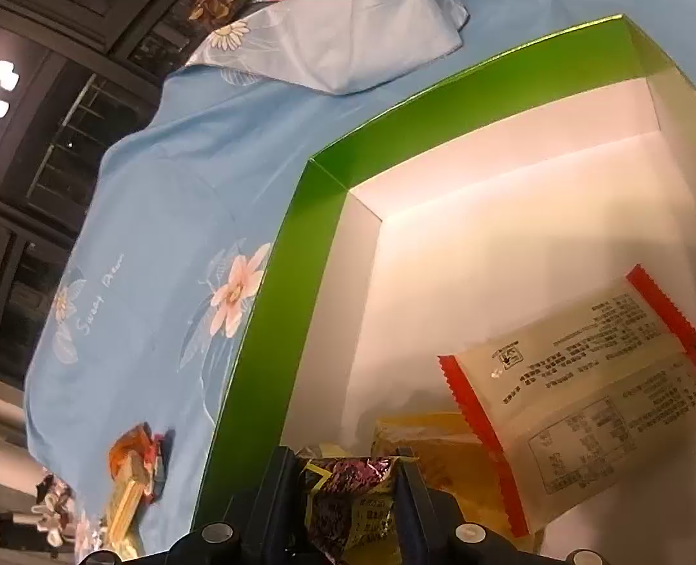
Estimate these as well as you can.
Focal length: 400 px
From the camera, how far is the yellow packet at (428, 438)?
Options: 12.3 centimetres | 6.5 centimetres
12.3 centimetres

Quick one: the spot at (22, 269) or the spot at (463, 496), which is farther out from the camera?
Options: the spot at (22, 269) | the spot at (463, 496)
the spot at (22, 269)

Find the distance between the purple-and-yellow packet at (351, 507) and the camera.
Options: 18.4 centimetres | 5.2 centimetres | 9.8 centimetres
9.8 centimetres

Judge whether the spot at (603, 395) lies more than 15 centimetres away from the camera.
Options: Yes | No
No

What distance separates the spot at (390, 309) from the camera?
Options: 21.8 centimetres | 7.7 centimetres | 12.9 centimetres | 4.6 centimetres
21.8 centimetres

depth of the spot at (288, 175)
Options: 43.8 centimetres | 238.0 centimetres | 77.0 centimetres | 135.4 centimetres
43.8 centimetres

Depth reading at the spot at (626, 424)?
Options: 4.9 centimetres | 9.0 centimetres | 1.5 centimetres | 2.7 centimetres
9.0 centimetres

